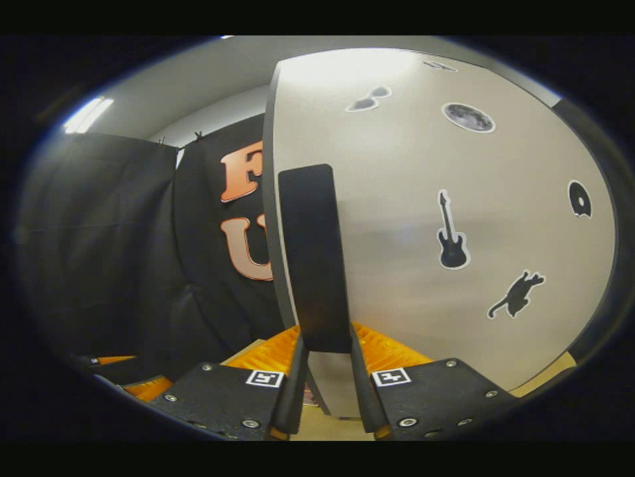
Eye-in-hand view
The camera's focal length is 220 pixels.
Input: For this image, determine the depth of the surface at column 479, row 256.
Output: 11.6 cm
Input: What's the range from the camera to the handle near column 314, row 258?
Output: 11.0 cm
Input: Depth comparison between the surface at column 324, row 295 and the surface at column 196, row 360: which is farther?
Output: The surface at column 196, row 360
Input: depth of the surface at column 256, row 211
Output: 66.8 cm
Input: Would you say the surface at column 235, row 256 lies more than 100 cm from where the camera is? Reply YES or NO.
Output: NO
Input: How far into the scene is the surface at column 341, row 323, counting from the camera?
Output: 11.1 cm
Input: What's the camera's distance to the surface at column 338, row 344?
Output: 11.3 cm
